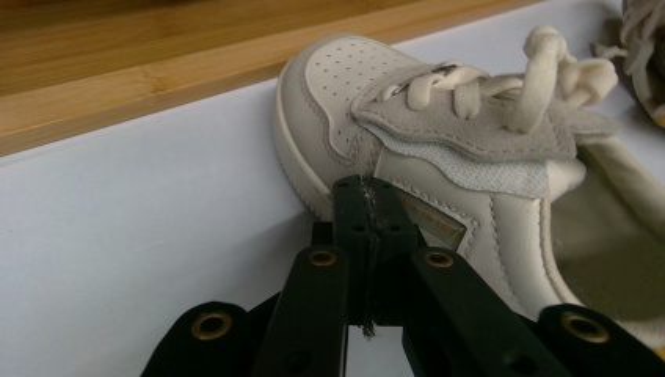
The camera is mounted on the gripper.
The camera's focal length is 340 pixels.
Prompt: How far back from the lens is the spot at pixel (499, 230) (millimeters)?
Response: I'd estimate 90 mm.

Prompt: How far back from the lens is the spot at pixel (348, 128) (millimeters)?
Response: I'd estimate 107 mm.

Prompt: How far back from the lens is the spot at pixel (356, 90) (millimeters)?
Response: I'd estimate 122 mm.

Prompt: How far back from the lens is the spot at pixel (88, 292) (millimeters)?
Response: I'd estimate 108 mm.

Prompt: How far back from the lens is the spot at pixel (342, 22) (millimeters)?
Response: I'd estimate 193 mm.

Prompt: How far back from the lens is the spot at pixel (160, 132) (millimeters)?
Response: I'd estimate 144 mm.

